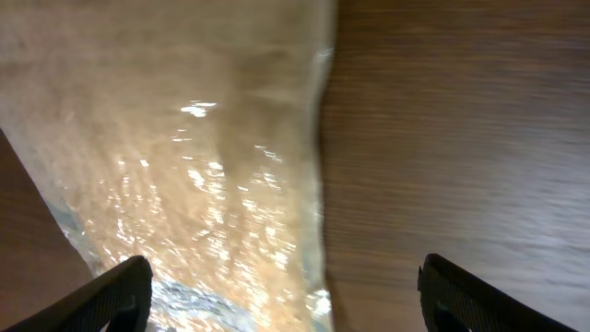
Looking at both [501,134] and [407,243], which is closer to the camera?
[501,134]

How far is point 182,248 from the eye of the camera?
146mm

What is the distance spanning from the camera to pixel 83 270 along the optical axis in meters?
0.194

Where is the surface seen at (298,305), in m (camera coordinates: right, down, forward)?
(0.001, 0.074, 0.158)

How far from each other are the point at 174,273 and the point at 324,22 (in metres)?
0.141

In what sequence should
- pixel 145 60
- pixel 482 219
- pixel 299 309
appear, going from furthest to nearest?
1. pixel 299 309
2. pixel 482 219
3. pixel 145 60

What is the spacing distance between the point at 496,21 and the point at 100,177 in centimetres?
16.9

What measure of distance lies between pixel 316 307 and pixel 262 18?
14.2cm

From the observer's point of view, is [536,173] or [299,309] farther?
[299,309]

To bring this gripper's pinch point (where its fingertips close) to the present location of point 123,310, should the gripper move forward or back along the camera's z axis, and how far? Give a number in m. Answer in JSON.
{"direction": "back", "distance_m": 0.022}

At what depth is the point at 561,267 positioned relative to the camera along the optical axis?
13.0 centimetres

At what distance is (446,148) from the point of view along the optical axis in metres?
0.117

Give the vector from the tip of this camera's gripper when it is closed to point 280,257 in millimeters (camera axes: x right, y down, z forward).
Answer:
(-6, 9, 46)

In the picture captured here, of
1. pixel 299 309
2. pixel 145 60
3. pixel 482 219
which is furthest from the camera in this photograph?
pixel 299 309

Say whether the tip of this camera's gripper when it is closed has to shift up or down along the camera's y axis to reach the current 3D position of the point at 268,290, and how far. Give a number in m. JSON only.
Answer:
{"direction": "down", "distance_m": 0.030}

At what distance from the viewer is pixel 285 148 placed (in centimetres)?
11.6

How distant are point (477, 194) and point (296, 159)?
0.076 metres

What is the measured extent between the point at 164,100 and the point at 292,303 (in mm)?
118

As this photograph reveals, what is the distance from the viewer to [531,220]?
12.3 cm

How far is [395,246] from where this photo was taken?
14.2cm

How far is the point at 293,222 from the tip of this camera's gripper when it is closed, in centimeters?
3.9

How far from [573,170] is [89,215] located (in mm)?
218

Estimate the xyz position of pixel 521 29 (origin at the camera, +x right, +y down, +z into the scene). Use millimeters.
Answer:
(73, -44, 95)

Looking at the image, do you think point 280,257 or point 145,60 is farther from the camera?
point 280,257

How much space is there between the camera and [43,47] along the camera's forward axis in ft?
0.362

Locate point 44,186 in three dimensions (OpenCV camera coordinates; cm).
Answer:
(-13.4, 1.1, 15.8)

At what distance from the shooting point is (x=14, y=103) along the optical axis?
0.131m
